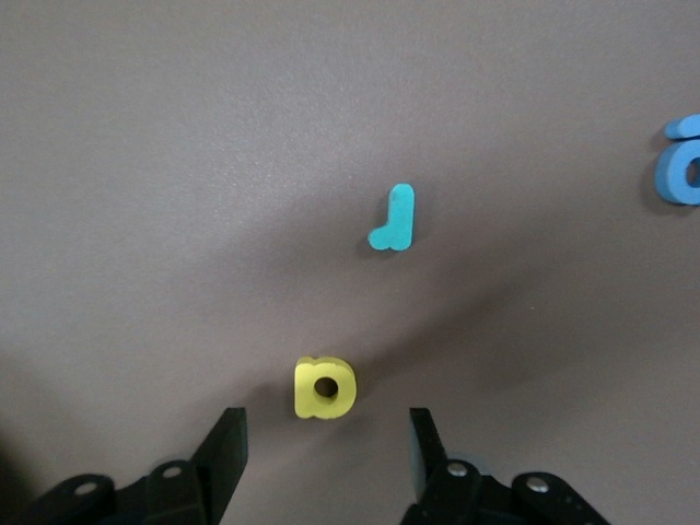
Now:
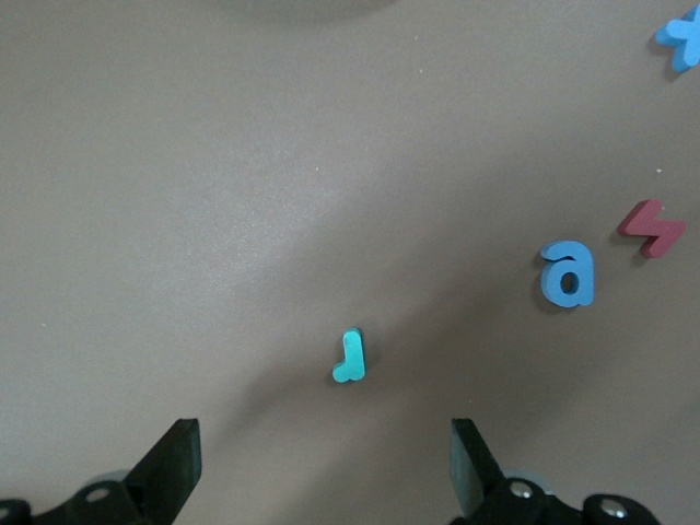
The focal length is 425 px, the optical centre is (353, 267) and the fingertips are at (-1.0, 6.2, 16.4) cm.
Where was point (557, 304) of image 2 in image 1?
[673, 200]
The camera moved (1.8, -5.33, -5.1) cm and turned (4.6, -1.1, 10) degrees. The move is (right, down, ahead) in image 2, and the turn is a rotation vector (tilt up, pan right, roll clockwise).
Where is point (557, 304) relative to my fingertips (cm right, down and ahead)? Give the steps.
In image 1: (673, 200)
Lens distortion: small
Without the rotation = (673, 200) rotated by (-4.6, 1.1, -10) degrees = (667, 179)
Shift in y = 179 - 304 = -125 px
Pixels from centre = 179 - 267 = -88 px
Depth = (focal length × move down - pixels from centre × move ahead) / shift = (425 × (-5.33) - (-88) × (-5.1)) / (-125) = (-2265.25 - 448.8) / (-125) = -2714.05 / (-125) = 21.7 cm
Right of the camera = (x - centre x) × depth / focal length = (557 - 353) × 21.7 / 425 = 10.4 cm
Down from the camera = (y - centre y) × depth / focal length = (304 - 267) × 21.7 / 425 = 1.9 cm
Offset = (right, down, depth) - fingertips = (10.4, 1.9, 21.7) - (-1.0, 6.2, 16.4) = (11.4, -4.3, 5.3) cm
Between the fingers? no
